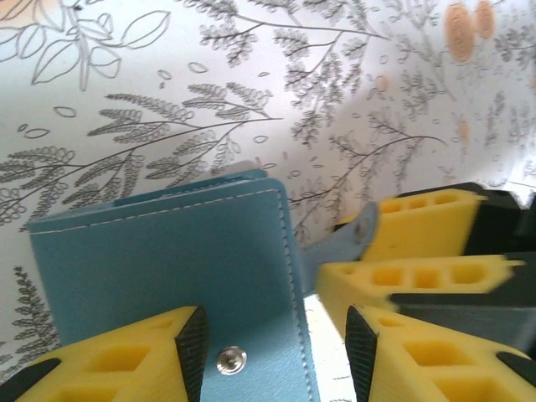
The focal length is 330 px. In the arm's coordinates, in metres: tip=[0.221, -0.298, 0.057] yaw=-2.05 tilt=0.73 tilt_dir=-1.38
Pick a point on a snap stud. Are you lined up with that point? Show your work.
Snap stud: at (232, 360)
Spot straight below the gripper: (256, 309)
Offset right in the image ≈ -0.006 m
Offset up in the image ≈ -0.017 m
Image right, in the arm's axes = (cos(yaw), sin(yaw)) = (cos(-2.05), sin(-2.05)) = (-0.461, -0.887)
Image up, in the arm's axes = (-sin(yaw), cos(yaw)) = (0.887, -0.461)
Move = offset right × image right + offset up × image up = -0.006 × (-0.461, -0.887) + (-0.017) × (0.887, -0.461) = (-0.012, 0.013) m
Target = tip + move = (0.221, -0.298) + (-0.012, 0.013) = (0.209, -0.285) m
Distance to move = √((-0.012)² + 0.013²) = 0.018 m
Lined up (within 0.02 m)? 0.018 < 0.02, so yes
